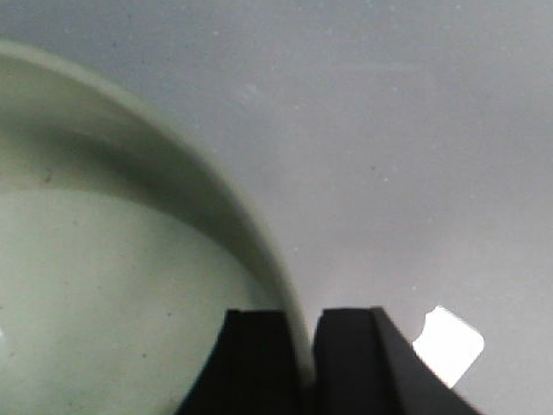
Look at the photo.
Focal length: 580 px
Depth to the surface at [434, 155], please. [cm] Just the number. 14.8
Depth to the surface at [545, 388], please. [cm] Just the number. 15.6
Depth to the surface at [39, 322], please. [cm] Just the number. 15.1
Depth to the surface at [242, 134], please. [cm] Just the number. 15.3
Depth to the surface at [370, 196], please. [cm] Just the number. 15.2
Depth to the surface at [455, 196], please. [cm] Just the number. 14.9
